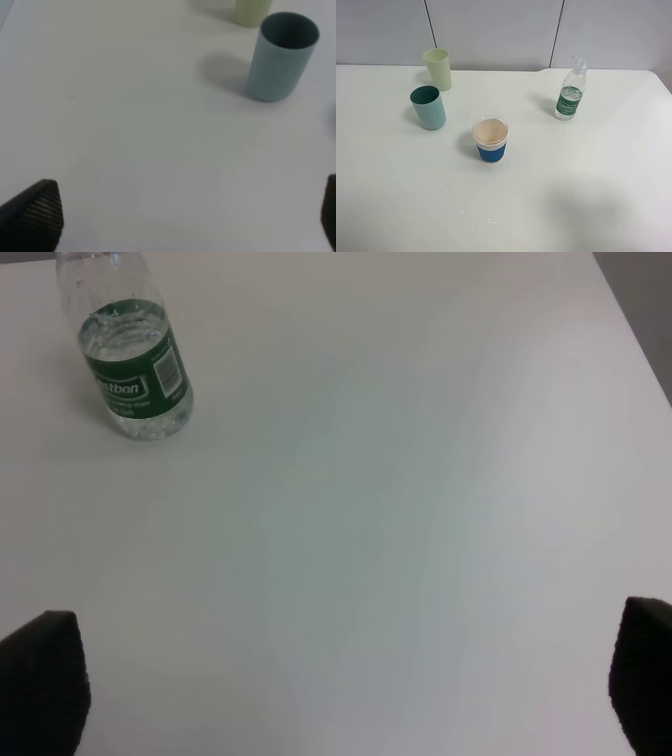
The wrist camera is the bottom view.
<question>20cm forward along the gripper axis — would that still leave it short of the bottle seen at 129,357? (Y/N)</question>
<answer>Y.</answer>
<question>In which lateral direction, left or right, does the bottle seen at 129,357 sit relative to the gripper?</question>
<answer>Left.</answer>
